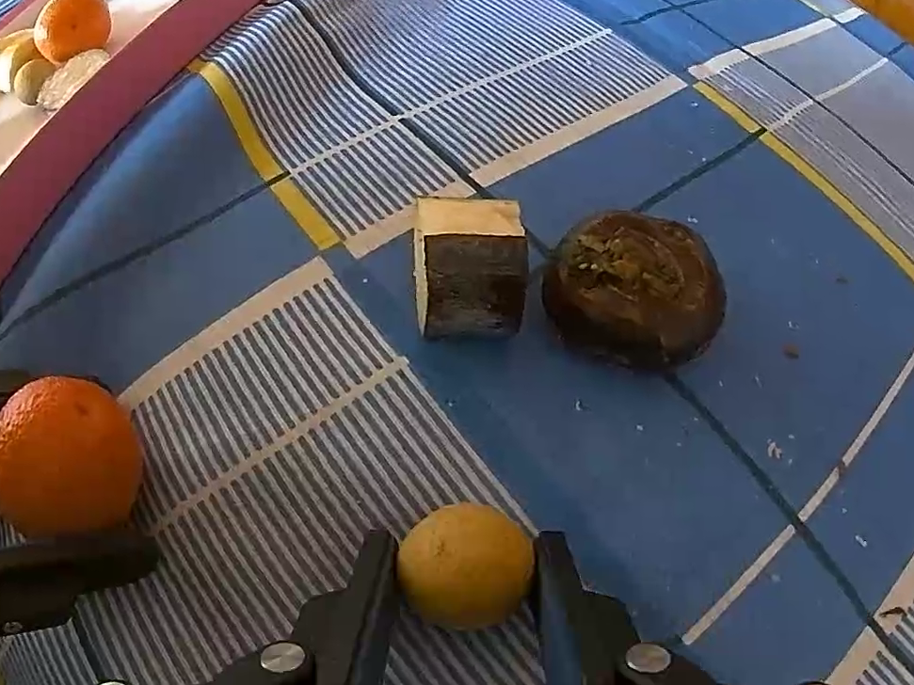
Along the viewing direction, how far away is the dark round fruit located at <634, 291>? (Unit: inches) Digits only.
5.0
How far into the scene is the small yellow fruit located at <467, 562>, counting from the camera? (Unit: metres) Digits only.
0.103
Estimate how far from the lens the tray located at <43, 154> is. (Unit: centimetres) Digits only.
14.9
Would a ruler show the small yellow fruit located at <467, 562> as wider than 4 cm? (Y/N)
N
